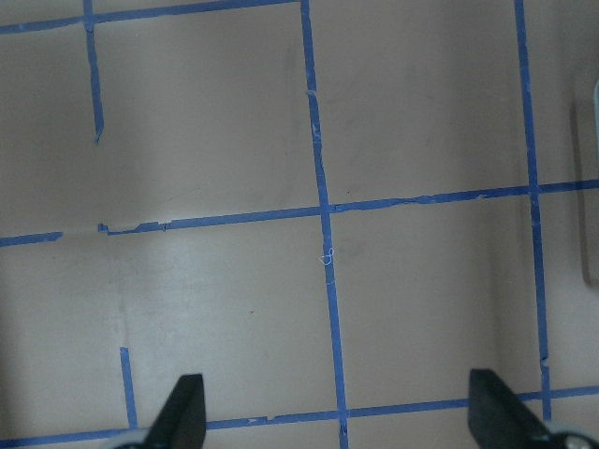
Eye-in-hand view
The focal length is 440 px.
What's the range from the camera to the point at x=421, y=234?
Estimated at 499 mm.
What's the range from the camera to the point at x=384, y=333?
Estimated at 505 mm.
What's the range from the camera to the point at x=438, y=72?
Estimated at 489 mm.
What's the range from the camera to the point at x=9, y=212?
Estimated at 501 mm.
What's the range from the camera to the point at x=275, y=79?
Estimated at 491 mm.
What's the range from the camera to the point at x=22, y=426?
Estimated at 514 mm.
